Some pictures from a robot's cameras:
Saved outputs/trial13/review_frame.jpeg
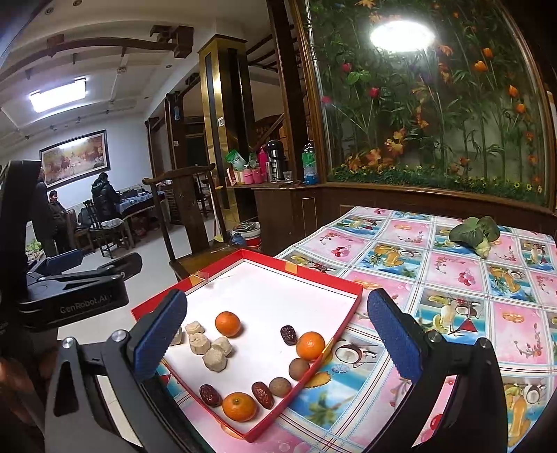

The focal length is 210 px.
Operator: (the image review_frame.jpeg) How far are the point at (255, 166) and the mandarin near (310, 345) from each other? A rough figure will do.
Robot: about 80 in
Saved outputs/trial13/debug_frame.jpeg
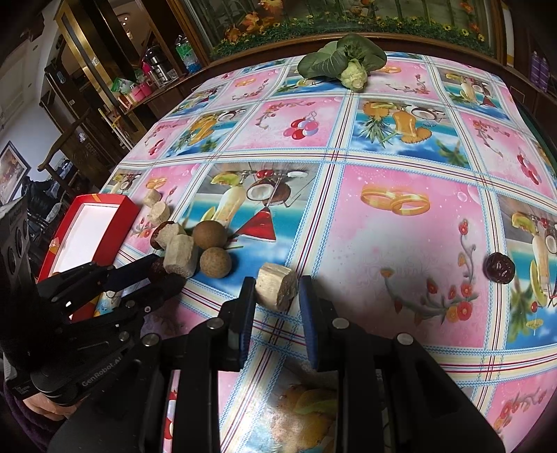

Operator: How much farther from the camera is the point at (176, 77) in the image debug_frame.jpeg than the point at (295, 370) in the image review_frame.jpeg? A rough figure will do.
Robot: 38 in
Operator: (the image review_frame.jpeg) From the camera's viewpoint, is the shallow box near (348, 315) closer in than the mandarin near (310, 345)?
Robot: nope
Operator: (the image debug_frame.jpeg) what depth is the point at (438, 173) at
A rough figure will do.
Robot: about 5 in
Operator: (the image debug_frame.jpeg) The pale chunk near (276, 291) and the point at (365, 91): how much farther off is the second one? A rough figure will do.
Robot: about 5 in
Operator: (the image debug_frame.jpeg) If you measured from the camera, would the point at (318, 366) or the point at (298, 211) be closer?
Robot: the point at (318, 366)
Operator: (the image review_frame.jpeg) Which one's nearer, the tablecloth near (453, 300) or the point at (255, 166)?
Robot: the tablecloth near (453, 300)
